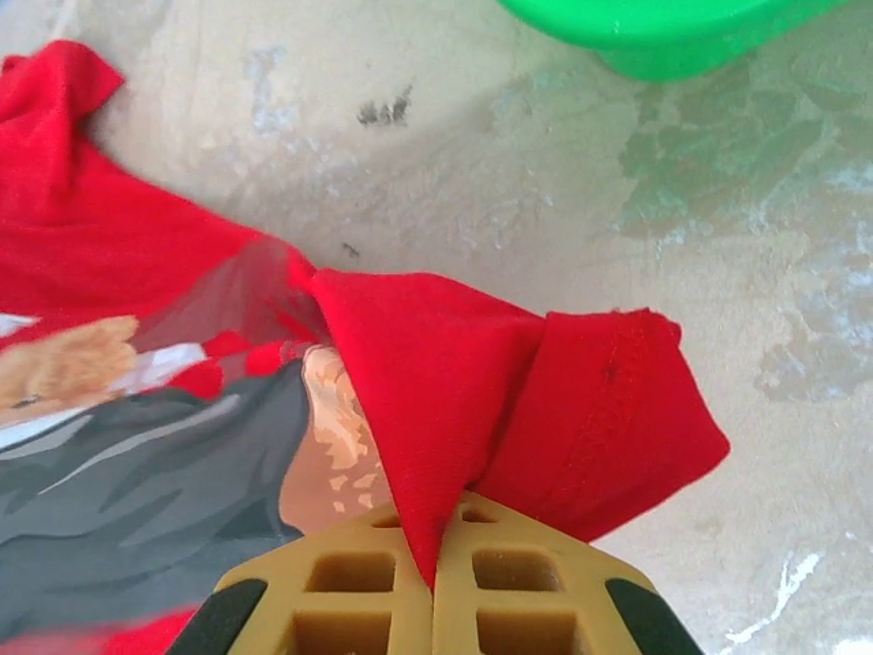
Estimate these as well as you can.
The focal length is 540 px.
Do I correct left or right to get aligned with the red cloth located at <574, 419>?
Right

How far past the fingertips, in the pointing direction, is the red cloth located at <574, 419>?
17 mm

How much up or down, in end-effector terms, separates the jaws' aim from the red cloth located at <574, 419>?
Up by 9 mm

